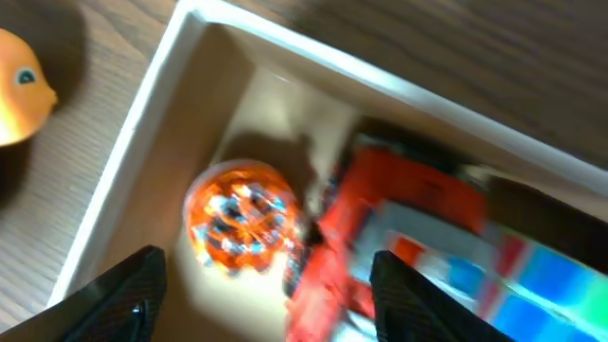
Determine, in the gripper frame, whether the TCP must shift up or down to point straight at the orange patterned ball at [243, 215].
down
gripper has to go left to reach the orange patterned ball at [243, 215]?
yes
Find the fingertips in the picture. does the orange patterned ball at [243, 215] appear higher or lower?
higher
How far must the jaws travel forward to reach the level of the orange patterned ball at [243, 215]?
58 millimeters
